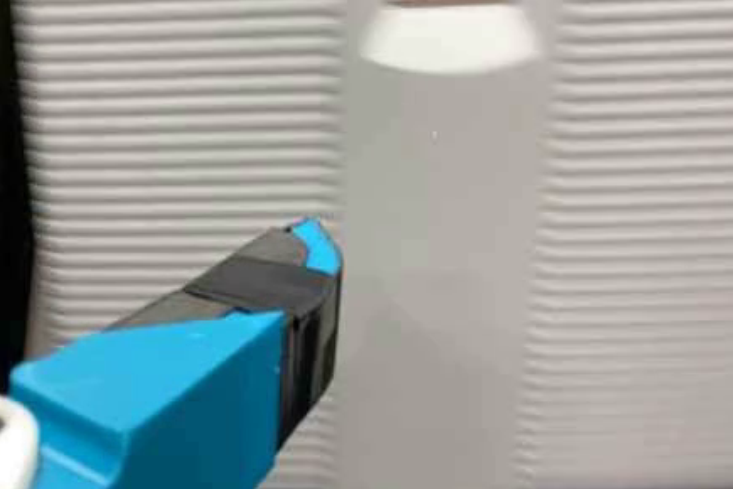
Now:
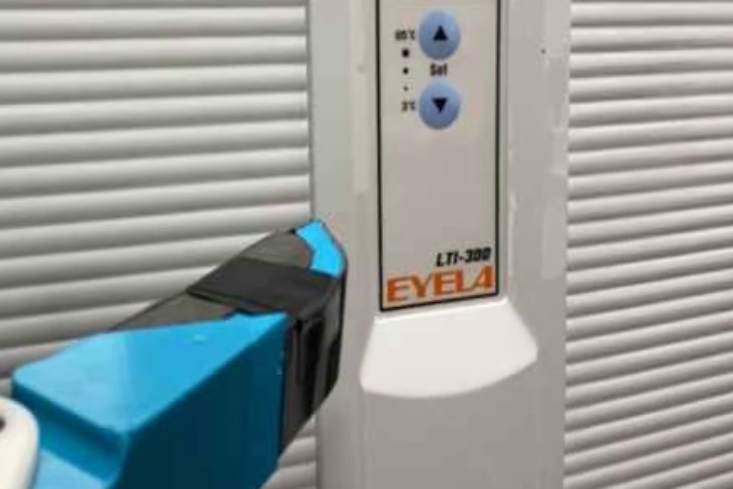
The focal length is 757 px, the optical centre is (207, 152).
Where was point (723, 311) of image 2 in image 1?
out of view
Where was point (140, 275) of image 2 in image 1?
out of view
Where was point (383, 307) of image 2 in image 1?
[397, 1]
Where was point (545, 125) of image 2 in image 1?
out of view
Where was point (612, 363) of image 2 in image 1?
[613, 68]
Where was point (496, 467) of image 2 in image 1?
[488, 138]
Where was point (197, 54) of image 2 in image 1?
out of view
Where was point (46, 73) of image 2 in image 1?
out of view
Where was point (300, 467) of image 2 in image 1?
[324, 115]
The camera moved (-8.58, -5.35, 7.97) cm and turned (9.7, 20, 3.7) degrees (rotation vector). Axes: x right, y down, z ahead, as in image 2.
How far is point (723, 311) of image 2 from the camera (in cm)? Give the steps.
In image 1: out of view, so can't triangulate
Depth by eye ~ 25.7 cm
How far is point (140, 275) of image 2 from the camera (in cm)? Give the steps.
In image 1: out of view, so can't triangulate
Depth by eye ~ 20.1 cm
